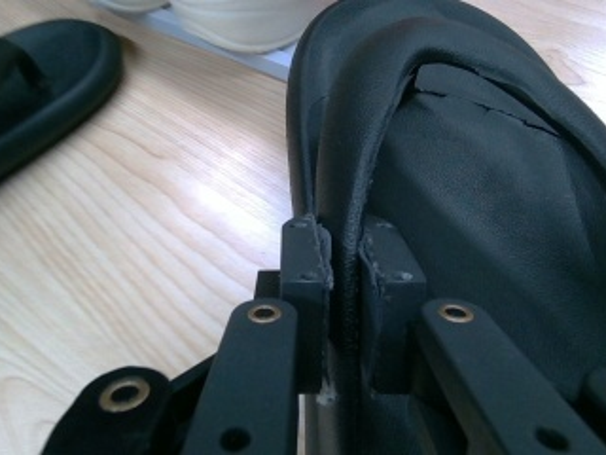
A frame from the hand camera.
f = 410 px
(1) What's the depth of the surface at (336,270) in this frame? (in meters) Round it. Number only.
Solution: 0.09
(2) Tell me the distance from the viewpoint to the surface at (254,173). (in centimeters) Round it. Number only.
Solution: 22
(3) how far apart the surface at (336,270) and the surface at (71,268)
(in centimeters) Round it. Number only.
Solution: 17
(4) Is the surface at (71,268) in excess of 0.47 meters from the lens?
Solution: No.
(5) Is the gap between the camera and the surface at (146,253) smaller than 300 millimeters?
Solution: Yes.
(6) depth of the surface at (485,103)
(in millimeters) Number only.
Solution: 173
